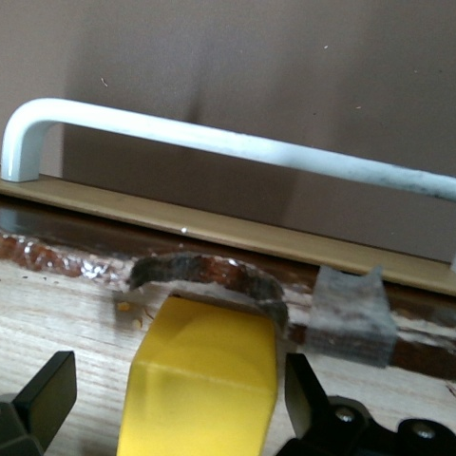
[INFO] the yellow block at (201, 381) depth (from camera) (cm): 11.9
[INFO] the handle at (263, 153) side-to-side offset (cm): right by 2.8
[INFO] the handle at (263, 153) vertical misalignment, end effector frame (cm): up by 8.9
